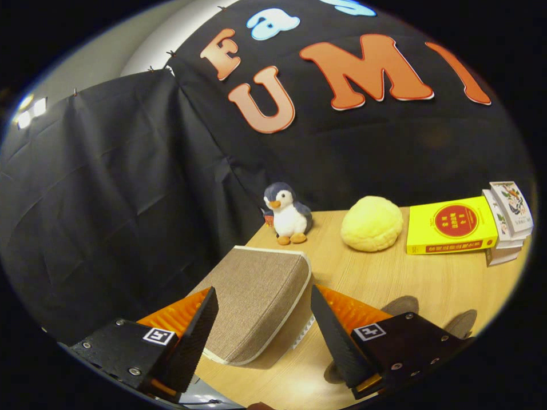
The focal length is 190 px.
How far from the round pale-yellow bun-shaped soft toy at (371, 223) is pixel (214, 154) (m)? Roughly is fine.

0.90m

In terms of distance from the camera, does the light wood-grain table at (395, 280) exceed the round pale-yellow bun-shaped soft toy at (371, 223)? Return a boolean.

False

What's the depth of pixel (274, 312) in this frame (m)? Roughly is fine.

0.24m

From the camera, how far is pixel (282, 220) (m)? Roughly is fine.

0.61m

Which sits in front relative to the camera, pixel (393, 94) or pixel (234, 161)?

Pixel (393, 94)

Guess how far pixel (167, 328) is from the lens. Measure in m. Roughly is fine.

0.07m

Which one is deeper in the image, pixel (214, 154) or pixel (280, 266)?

Pixel (214, 154)

